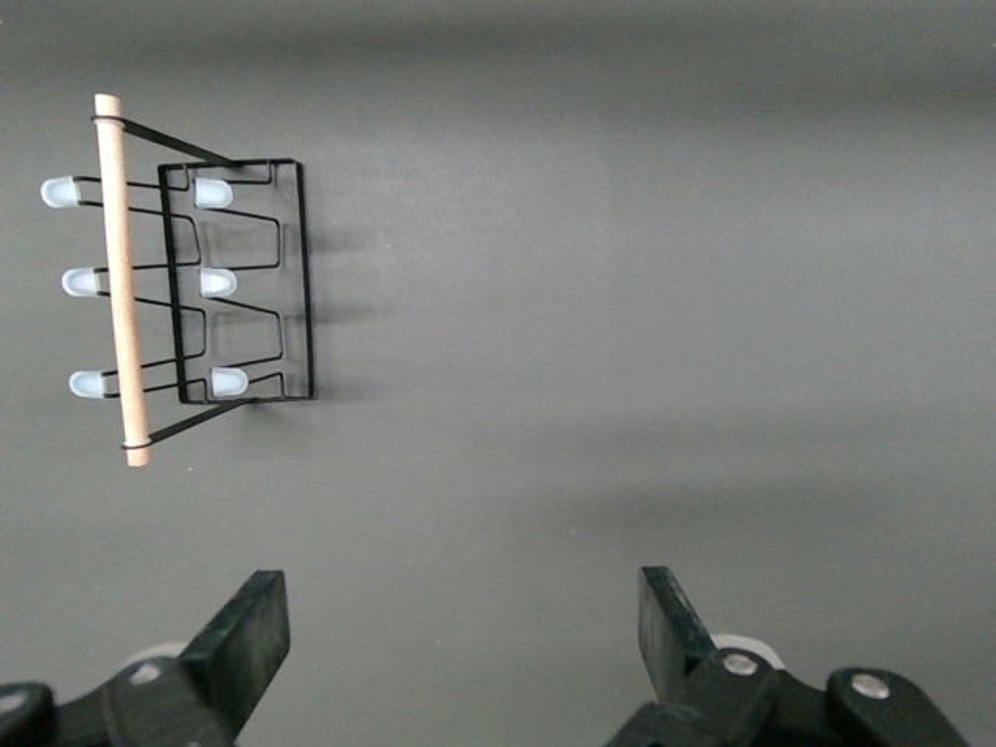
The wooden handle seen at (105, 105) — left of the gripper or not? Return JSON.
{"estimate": true}

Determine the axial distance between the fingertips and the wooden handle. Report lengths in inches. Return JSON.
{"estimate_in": 9.6}

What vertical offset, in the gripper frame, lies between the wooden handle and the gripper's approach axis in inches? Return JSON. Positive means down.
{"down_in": -8.7}

